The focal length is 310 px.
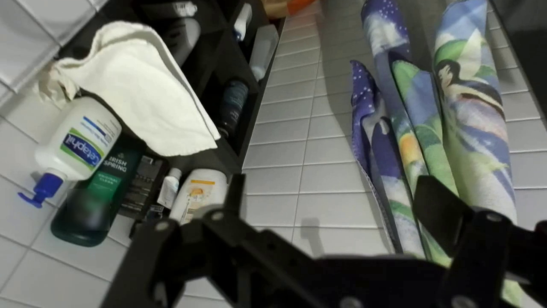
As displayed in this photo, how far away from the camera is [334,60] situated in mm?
899

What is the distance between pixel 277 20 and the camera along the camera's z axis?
3.581 feet

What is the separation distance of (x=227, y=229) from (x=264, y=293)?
24 mm

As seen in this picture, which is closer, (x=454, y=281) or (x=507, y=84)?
(x=454, y=281)

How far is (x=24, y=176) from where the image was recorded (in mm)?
512

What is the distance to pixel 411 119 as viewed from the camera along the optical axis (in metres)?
0.515

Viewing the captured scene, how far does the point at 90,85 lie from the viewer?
0.516 meters

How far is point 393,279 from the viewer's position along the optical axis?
8.7cm

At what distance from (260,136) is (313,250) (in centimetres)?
34.0

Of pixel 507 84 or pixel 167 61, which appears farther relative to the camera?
pixel 507 84

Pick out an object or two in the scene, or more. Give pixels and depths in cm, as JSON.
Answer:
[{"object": "small white tube", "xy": [169, 191], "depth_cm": 70.3}]

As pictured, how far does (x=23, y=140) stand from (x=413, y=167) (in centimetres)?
62.6

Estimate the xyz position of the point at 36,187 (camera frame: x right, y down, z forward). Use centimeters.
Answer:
(-37.4, 5.3, 49.5)

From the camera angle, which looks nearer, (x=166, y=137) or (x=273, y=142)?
(x=166, y=137)

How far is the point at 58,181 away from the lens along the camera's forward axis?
516mm

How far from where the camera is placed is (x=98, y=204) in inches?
21.95

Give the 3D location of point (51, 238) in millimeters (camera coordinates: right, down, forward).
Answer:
(-381, 144, 538)

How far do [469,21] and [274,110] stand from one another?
47.4 centimetres
